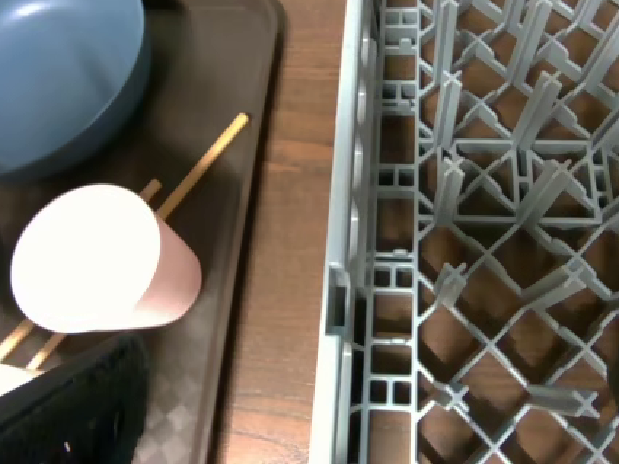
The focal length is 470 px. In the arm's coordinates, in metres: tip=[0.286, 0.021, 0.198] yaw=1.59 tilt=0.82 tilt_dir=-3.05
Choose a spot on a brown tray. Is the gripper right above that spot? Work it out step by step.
Brown tray: at (211, 22)
Going straight down, the gripper lands at: (396, 387)
Offset right in the image ≈ -0.151 m
Offset up in the image ≈ 0.281 m
Image right, in the arm's axes = (cos(yaw), sin(yaw)) = (cos(1.59), sin(1.59)) = (-0.019, 1.000)
Image up, in the arm's axes = (-sin(yaw), cos(yaw)) = (-1.000, -0.019)
Move = offset right * image right + offset up * image up = -0.151 * (-0.019, 1.000) + 0.281 * (-1.000, -0.019) = (-0.278, -0.156) m
Goal = tip + move = (0.286, 0.021) + (-0.278, -0.156) = (0.008, -0.135) m
Length of the move = sqrt((-0.278)^2 + (-0.156)^2) = 0.319 m
Lined up (within 0.02 m)? 0.319 >= 0.02, so no
